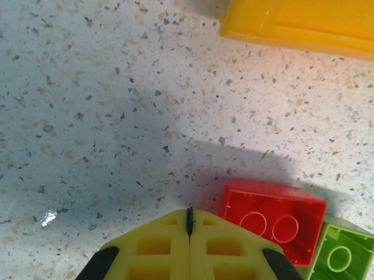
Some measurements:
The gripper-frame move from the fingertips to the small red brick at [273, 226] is 36 mm to the right, 6 mm down and 4 mm forward.
